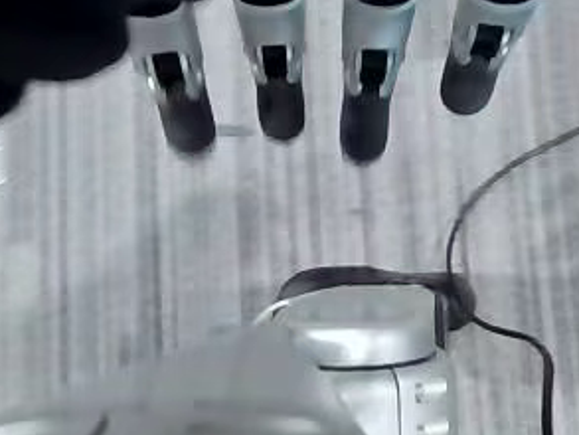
Give an estimate of the distance between the spot at <524, 426> and the spot at <275, 368>. In millimetres, please.
=> Approx. 439 millimeters.
Please give distance of the spot at <80, 54> from the spot at <184, 204>. In millimetres, please.
=> Approx. 566 millimeters.
The spot at <172, 119> is how far from the camera in millimetres?
=> Approx. 191 millimeters.
